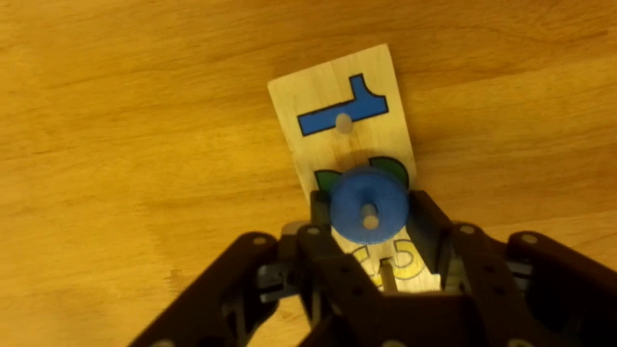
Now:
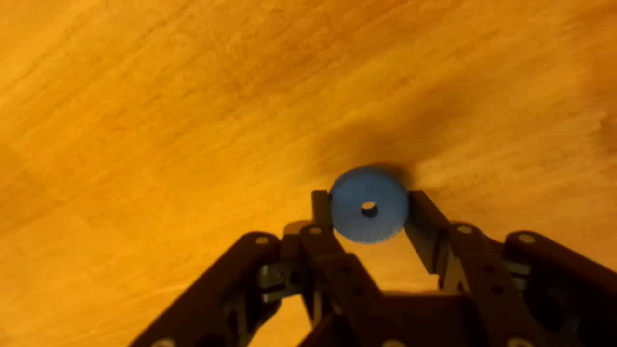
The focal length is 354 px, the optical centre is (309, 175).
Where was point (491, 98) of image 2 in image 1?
[98, 232]
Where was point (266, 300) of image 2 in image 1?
on the gripper
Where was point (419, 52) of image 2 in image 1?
[43, 187]
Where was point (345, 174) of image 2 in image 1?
moved
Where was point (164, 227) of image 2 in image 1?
out of view
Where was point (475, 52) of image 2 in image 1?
[82, 199]
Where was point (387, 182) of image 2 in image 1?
moved
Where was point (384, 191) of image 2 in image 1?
moved
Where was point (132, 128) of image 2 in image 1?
out of view
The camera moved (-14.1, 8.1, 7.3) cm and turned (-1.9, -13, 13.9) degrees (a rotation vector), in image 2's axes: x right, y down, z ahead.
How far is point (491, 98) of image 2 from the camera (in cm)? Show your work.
Same point in image 1: (98, 232)
Lens distortion: small
Corrected for the turn = (98, 232) rotated by (1.9, 13, -13.9) degrees = (211, 250)
Disparity in x = 211 - 491 = -280 px
Pixels from centre = 211 - 309 = -98 px
Depth = (focal length * move right - pixels from centre * move ahead) / disparity = (354 * (-14.1) - (-98) * 7.3) / (-280) = (-4991.4 - (-715.4)) / (-280) = -4276 / (-280) = 15.3 cm
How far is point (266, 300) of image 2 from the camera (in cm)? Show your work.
Same point in image 1: it moves with the camera, so can't triangulate
Depth by eye ≈ 11.6 cm
